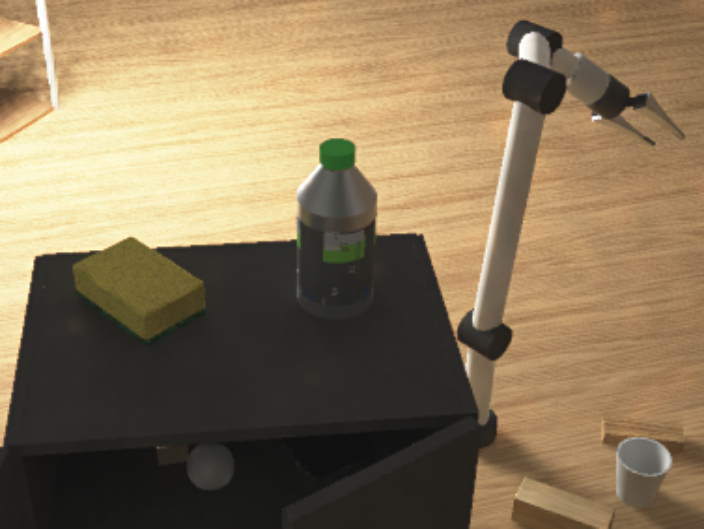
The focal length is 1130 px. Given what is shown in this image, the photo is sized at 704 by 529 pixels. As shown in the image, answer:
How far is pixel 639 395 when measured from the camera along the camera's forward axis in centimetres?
178.6

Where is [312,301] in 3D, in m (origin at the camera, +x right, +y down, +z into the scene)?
(-0.034, 0.033, 0.980)

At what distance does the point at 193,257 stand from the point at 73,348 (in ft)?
0.528

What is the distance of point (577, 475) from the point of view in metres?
1.642

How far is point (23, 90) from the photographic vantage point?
2588 millimetres

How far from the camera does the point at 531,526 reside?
1.557 metres

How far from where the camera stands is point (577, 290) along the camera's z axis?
200.7cm

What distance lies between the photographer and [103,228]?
213.4 cm

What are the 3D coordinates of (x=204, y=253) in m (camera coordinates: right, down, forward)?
(-0.140, -0.011, 1.061)

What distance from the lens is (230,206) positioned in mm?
2206

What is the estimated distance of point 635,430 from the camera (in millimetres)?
1689

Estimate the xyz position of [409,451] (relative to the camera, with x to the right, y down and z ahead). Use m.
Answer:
(0.044, 0.142, 0.855)

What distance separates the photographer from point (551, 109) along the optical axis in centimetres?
139.8
